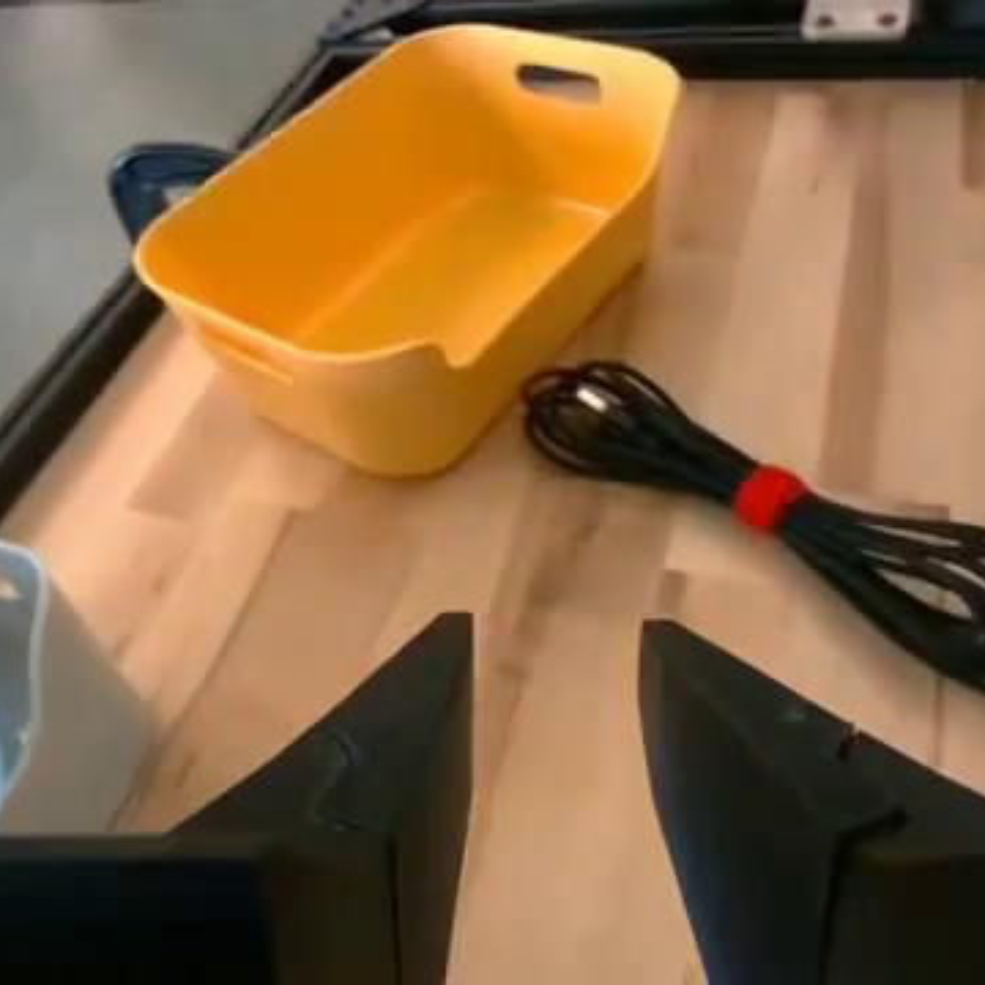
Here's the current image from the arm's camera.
side-to-side offset of the yellow bin at 387,264 from fingertips
Give it in centimetres. Left 5.4 cm.
What's the gripper-frame vertical offset between the gripper's line and the yellow bin at 387,264? Give it in centimetres. Up 1.8 cm.
how far forward must the claw go to be level with the yellow bin at 387,264
Give it in centimetres. 34.4 cm.
